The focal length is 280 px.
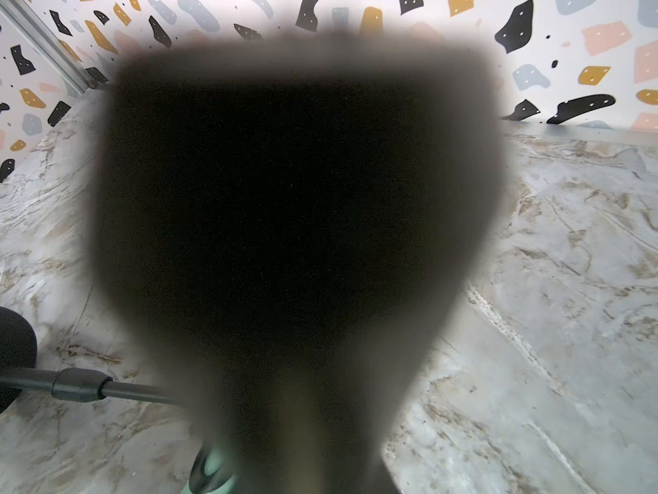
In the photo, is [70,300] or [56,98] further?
[56,98]

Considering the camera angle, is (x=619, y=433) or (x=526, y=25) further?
(x=526, y=25)

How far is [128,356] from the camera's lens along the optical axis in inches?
11.25

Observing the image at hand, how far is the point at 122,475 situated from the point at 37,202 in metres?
0.43

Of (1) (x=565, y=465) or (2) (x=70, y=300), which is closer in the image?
(1) (x=565, y=465)

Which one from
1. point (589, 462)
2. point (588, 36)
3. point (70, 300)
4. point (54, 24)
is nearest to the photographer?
point (589, 462)

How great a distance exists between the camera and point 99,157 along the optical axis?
443 millimetres

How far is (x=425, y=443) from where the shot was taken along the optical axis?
0.22 metres

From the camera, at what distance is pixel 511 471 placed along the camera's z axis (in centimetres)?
20.5

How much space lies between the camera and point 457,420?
223 millimetres

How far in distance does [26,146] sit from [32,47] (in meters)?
0.17

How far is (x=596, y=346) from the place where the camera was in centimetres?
23.1

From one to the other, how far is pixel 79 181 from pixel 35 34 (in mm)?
315

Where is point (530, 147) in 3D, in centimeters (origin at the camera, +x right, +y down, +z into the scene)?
(22.2, -10.2, 31.9)

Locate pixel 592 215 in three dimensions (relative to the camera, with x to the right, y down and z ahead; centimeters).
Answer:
(24.9, -2.7, 27.6)

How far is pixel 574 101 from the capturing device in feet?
1.07

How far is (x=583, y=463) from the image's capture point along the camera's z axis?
203 millimetres

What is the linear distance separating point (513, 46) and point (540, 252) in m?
0.20

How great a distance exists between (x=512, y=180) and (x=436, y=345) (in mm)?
187

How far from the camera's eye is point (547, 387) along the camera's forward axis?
0.734 feet

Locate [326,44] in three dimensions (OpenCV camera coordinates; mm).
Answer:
(-5, -245, 358)

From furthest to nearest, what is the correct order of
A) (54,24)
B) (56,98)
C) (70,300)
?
1. (56,98)
2. (54,24)
3. (70,300)

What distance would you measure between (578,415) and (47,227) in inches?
25.51
